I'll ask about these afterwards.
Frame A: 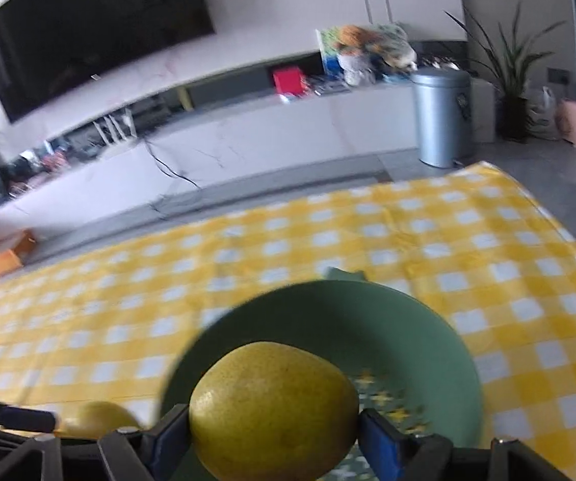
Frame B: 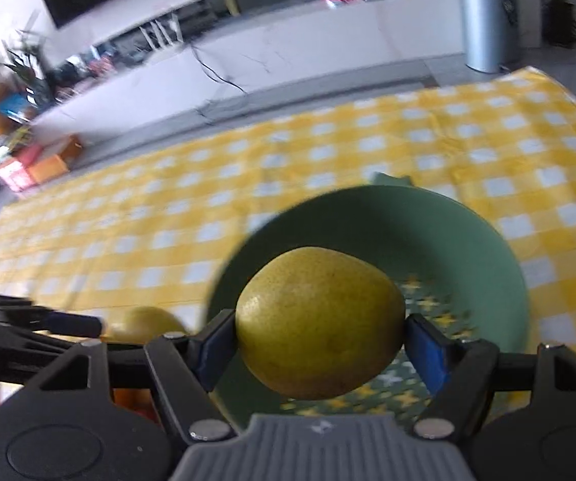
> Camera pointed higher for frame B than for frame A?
no
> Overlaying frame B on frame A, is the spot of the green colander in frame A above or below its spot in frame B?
below
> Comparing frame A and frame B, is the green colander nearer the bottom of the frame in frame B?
no
